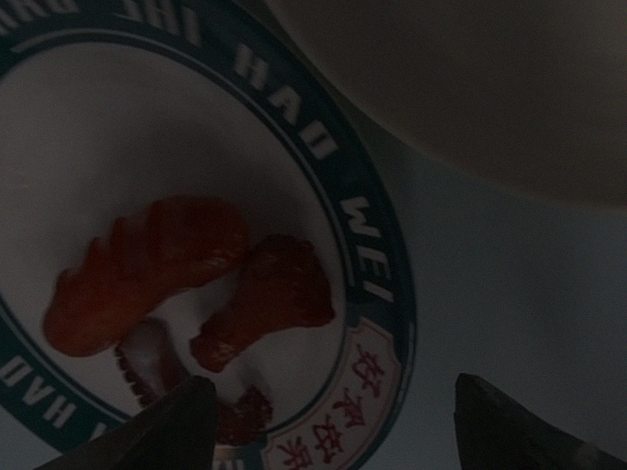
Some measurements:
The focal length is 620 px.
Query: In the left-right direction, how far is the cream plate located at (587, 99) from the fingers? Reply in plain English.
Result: Probably 58 mm to the right.
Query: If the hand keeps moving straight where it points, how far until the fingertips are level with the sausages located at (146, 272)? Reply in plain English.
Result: I'd say 45 mm.
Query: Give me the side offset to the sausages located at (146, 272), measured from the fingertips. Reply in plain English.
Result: About 56 mm to the left.
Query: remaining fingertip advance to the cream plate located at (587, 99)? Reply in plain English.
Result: Around 47 mm forward.
